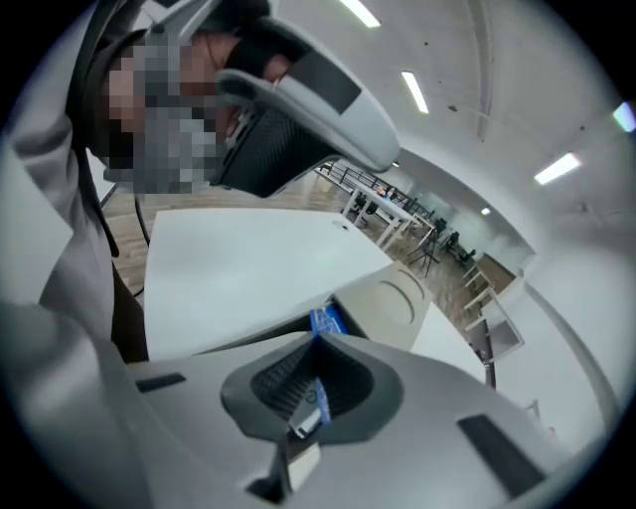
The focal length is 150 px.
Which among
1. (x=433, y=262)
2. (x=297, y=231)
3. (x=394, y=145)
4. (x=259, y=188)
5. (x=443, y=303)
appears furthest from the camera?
(x=433, y=262)

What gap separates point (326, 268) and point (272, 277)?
117 mm

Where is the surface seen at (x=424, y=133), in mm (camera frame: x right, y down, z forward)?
(2795, -3325, 2812)

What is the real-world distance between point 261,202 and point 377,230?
2.451 metres

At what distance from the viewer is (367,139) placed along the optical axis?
71 mm

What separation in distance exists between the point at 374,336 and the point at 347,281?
0.167 metres

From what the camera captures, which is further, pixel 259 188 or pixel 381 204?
pixel 381 204

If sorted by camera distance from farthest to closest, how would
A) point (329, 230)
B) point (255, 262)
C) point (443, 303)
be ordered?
point (443, 303), point (329, 230), point (255, 262)

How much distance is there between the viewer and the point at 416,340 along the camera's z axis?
26.2 centimetres

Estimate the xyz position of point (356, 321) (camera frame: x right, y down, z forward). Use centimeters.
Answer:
(3.9, 6.8, 15.2)

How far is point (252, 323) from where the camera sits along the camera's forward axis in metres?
0.174

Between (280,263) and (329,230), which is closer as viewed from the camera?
(280,263)

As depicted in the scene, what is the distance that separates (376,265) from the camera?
1.337ft

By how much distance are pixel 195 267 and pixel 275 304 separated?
0.444 ft

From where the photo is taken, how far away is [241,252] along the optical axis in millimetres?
249

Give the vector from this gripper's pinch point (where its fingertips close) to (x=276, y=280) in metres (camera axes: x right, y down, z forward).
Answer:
(-0.063, -0.016, 0.132)

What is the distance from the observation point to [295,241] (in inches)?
13.33

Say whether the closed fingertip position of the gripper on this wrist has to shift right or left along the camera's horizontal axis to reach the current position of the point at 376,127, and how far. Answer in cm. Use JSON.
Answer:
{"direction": "right", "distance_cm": 3.9}

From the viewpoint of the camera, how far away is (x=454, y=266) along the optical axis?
181.43 inches

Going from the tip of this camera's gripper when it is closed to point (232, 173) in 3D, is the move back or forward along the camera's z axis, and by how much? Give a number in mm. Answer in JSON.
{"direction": "back", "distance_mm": 20}

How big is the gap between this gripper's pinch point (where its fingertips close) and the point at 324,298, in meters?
0.148

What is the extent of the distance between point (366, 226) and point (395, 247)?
0.748 metres

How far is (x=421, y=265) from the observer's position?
2875mm

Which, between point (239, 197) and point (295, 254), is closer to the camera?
point (295, 254)

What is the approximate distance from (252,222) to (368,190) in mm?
2102

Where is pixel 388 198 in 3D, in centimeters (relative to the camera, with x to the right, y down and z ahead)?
(105.2, -92.8, 210.9)

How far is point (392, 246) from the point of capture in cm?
287.3
